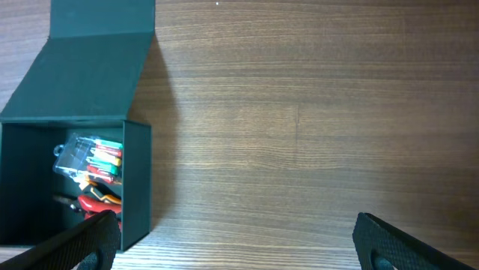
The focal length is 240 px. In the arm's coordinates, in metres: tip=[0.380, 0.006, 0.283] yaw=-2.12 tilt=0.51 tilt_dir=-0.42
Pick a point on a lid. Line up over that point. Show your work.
Lid: pixel (77, 86)
Going straight down, the gripper lands at: (250, 170)
Error right in the picture ≈ -0.264 m
Error up in the picture ≈ 0.125 m
Picture right, in the arm's axes = (cos(yaw), sin(yaw)) = (cos(-2.12), sin(-2.12)) = (-0.522, -0.853)
Picture up, in the arm's axes = (-sin(yaw), cos(yaw)) = (0.853, -0.522)
Move = error right * picture right + error up * picture up = -0.264 * (-0.522, -0.853) + 0.125 * (0.853, -0.522) = (0.244, 0.160) m
New position = tip + move = (0.380, 0.006) + (0.244, 0.160) = (0.624, 0.166) m
Length of the move = sqrt(0.244^2 + 0.160^2) = 0.292 m
Lined up to begin with (within 0.02 m)? 0.292 >= 0.02, so no
